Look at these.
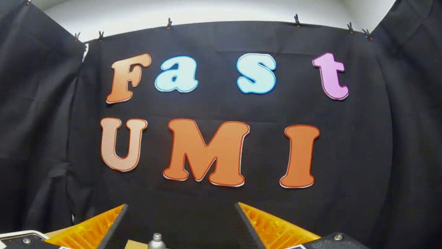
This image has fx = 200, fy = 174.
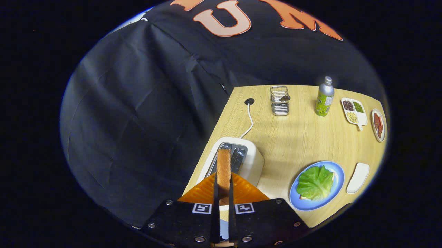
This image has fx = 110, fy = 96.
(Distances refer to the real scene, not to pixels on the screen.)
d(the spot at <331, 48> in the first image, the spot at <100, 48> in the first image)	164.8 cm
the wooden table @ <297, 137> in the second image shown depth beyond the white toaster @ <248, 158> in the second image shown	12.1 cm
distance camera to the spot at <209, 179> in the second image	12.3 cm
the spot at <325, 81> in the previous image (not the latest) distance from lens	94.8 cm
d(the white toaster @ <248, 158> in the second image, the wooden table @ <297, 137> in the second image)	25.3 cm
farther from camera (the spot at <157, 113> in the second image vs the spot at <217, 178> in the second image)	the spot at <157, 113> in the second image
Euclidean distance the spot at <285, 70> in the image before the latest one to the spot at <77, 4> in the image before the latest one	309.5 cm
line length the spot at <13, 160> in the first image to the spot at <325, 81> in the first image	174.2 cm
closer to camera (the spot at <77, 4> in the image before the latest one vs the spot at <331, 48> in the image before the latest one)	the spot at <331, 48> in the image before the latest one
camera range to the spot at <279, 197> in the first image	81.5 cm
